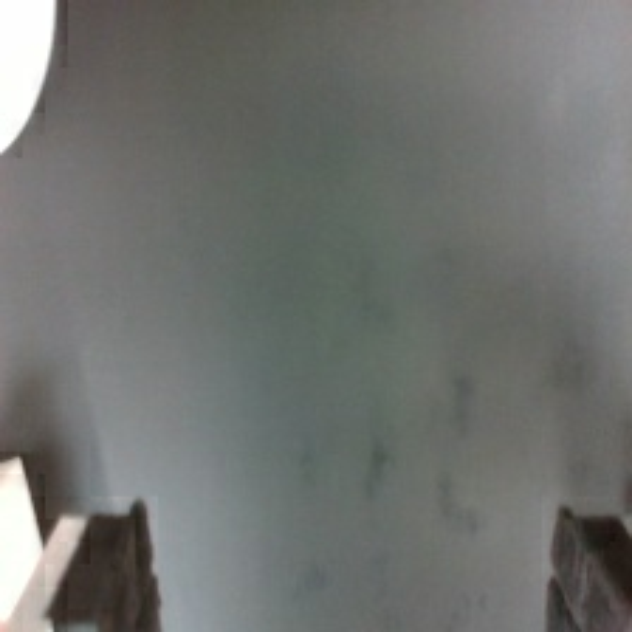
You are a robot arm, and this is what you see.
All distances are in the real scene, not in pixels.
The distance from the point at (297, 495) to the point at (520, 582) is 10.3 cm.
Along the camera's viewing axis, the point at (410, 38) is 16.5 cm out.
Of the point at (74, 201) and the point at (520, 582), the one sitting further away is the point at (520, 582).
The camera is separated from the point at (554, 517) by 19.6 cm.
